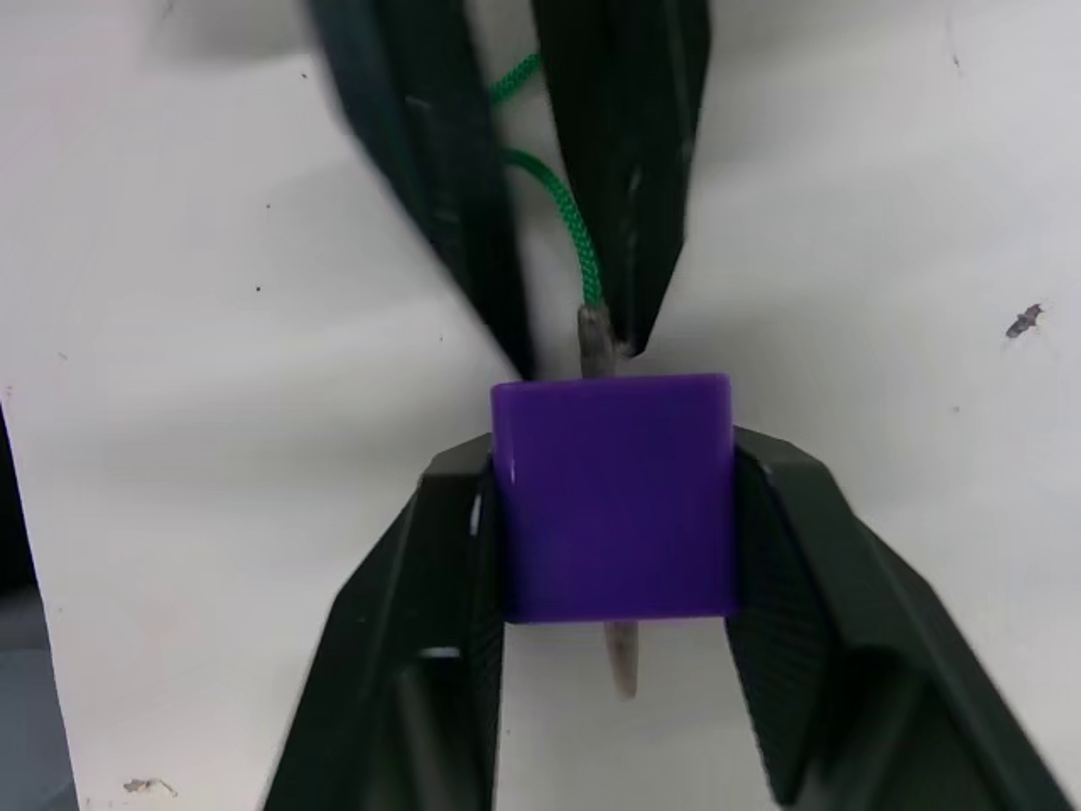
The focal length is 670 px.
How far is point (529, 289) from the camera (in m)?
0.10
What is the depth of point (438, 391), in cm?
10.5
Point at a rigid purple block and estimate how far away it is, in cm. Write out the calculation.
Position in the image: (613, 465)
Edges: (611, 378), (620, 620)
Size in the image = √((620 − 611)² + (620 − 378)²) = 242 px
Actual size ≈ 2.8 cm
Depth = focal length × actual size / size in the image = 670 × 2.8 / 242 = 7.8 cm
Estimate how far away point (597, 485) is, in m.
0.08
